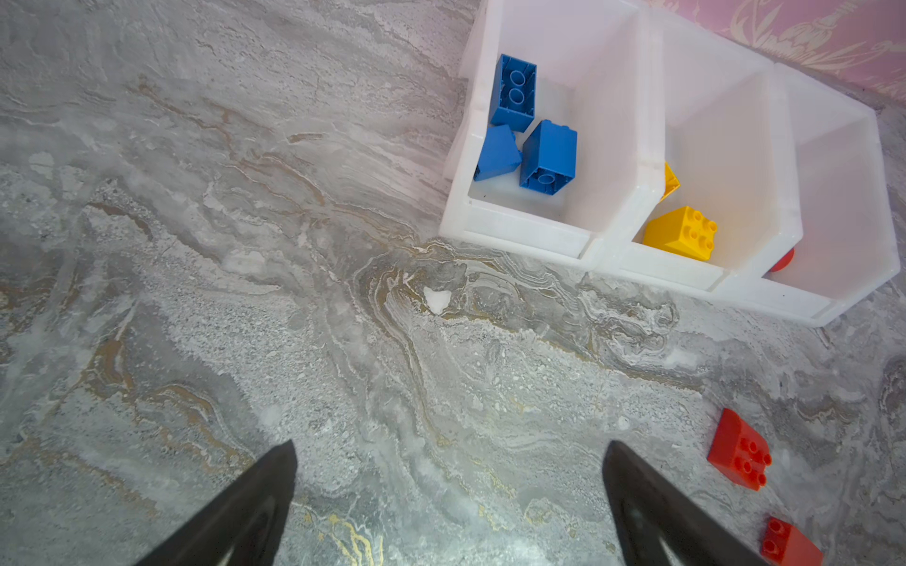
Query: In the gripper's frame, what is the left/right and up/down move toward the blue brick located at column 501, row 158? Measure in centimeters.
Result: The gripper should go 4.4 centimeters right and 5.4 centimeters up.
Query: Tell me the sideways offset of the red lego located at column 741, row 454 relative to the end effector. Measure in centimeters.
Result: Close to 23.9 centimeters right.
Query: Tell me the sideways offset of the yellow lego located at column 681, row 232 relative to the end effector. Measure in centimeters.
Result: Close to 18.6 centimeters right.
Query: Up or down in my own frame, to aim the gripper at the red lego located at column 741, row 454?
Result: For pointing at the red lego located at column 741, row 454, the required vertical shift in the end effector's frame is down.
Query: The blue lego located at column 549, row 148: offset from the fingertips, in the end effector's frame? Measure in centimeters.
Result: Measured from the fingertips in the gripper frame, the blue lego located at column 549, row 148 lies 7.8 centimeters right, 6.1 centimeters up and 19.5 centimeters forward.
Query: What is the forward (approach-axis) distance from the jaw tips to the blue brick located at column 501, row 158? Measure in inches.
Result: Around 7.8 inches to go.
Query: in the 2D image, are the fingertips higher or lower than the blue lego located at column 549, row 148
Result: In the 2D image, the fingertips appear lower than the blue lego located at column 549, row 148.
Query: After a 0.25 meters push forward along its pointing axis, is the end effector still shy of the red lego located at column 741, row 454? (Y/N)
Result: N
